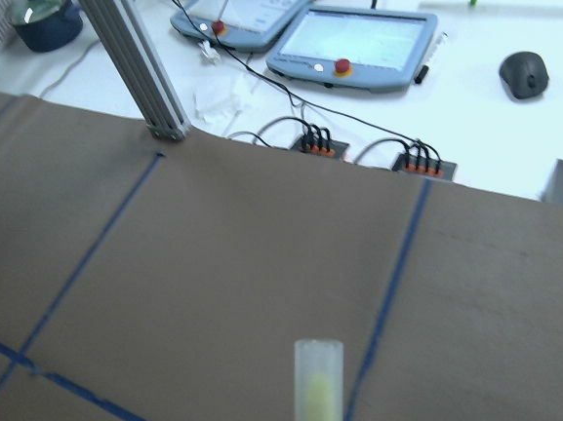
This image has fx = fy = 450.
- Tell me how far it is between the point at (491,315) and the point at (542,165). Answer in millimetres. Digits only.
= 303
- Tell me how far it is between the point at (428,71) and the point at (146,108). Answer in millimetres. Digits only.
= 513
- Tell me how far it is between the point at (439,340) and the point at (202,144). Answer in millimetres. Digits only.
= 453
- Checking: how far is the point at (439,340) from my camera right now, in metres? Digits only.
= 0.465
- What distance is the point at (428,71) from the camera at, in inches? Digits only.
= 33.0
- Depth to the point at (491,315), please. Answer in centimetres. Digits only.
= 47.0
